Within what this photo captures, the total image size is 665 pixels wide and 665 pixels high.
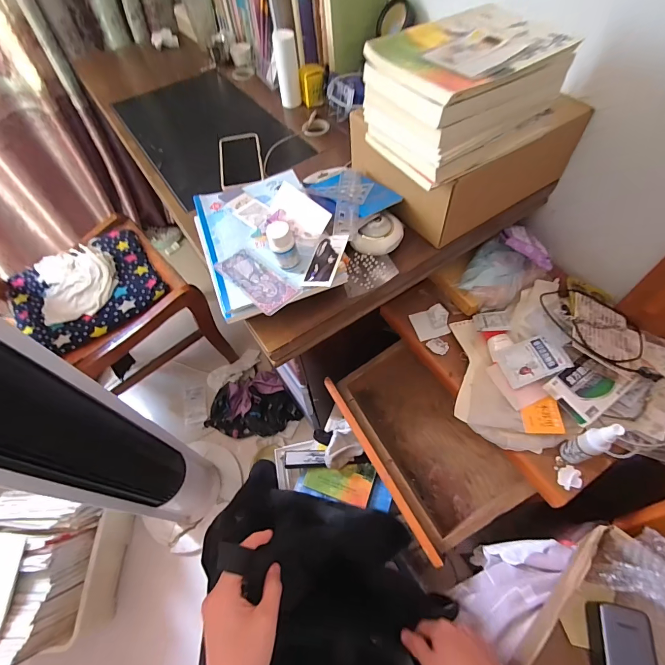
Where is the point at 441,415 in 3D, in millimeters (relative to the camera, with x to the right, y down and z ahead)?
(223, 171, 743)

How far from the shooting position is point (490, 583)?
551 millimetres

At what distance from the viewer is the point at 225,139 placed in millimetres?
774

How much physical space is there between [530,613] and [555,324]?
0.421 m

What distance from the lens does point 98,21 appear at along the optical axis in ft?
3.828

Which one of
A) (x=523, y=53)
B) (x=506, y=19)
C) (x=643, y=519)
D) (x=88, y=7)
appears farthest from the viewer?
(x=88, y=7)

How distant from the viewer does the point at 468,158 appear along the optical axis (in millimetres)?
457

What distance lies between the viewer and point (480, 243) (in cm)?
65.2

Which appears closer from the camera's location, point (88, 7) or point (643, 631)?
point (643, 631)

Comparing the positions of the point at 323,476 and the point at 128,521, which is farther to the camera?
the point at 128,521

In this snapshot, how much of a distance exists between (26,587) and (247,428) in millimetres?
626

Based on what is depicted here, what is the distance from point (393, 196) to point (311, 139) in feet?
1.021

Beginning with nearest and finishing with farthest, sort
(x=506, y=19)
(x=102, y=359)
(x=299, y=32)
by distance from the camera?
(x=506, y=19)
(x=299, y=32)
(x=102, y=359)

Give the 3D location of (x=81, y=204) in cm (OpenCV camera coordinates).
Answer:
(-106.6, -54.3, 153.6)

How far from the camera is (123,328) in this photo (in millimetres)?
981

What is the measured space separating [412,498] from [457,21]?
0.703m

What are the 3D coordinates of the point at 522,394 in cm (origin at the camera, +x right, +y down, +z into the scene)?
(29.9, 9.8, 57.0)

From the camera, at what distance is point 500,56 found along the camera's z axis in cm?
39.7

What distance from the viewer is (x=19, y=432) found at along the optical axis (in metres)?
0.525

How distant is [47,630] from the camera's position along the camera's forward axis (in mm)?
791

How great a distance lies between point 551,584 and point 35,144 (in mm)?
1904

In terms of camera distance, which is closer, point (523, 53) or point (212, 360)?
point (523, 53)

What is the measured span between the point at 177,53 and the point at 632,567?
1.657 meters
